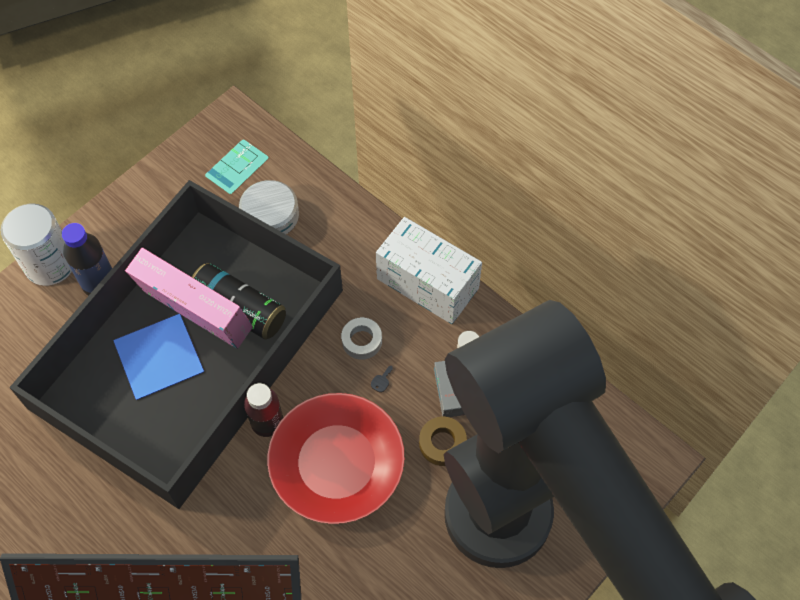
distance camera to the bottle at column 263, row 410 = 1.4 metres.
distance camera to the plate at column 335, row 458 = 1.4 metres.
distance camera to the can at column 36, row 243 = 1.5 metres.
distance camera to pixel column 198, row 310 = 1.4 metres.
distance camera to pixel column 372, row 350 = 1.5 metres.
distance camera to pixel column 767, row 523 = 2.3 metres.
pixel column 82, row 145 z-depth = 2.8 metres.
pixel column 702, row 179 camera depth = 1.5 metres.
